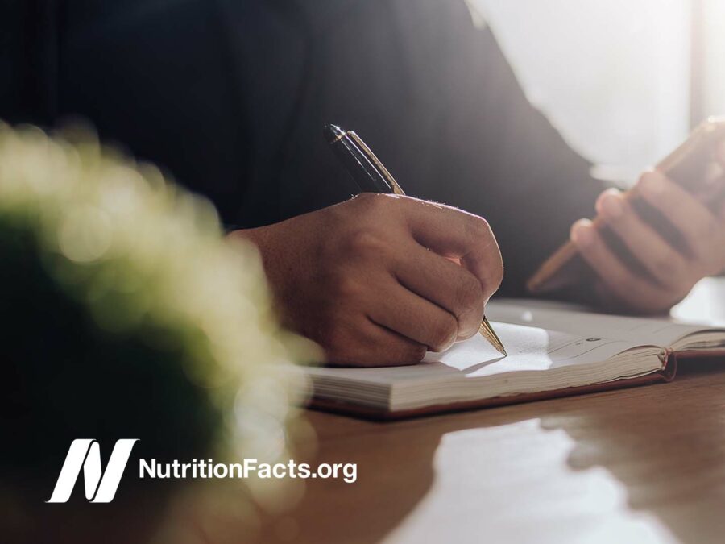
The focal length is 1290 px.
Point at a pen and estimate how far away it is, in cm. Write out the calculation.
Location: (379, 183)
Endpoints: (330, 125), (504, 355)
Size in the image = √((504 - 330)² + (355 - 125)²) = 288 px
True size ≈ 12.9 cm
Depth = focal length × true size / size in the image = 1290 × 12.9 / 288 = 57.8 cm
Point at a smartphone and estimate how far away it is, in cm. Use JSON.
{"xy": [677, 169], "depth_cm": 72.4}
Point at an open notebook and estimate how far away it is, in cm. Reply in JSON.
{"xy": [545, 359], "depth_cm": 53.4}
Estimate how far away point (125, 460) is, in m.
0.372
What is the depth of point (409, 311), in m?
0.528
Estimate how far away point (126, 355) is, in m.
0.347
